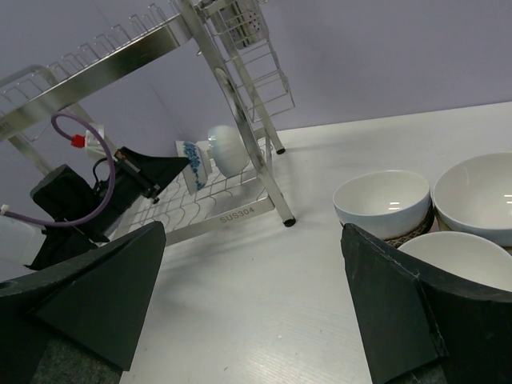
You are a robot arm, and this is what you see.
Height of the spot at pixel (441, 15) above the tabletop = 7.0 inches
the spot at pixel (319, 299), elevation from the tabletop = 0.0 inches
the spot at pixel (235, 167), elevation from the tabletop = 2.9 inches
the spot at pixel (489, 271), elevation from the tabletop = 2.9 inches
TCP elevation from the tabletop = 11.4 inches
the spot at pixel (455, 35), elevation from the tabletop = 5.5 inches
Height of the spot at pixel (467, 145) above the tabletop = 0.0 inches
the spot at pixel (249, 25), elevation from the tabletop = 11.8 inches
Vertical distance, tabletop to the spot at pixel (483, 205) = 2.7 inches
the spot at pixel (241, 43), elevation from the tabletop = 10.9 inches
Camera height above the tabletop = 15.0 inches
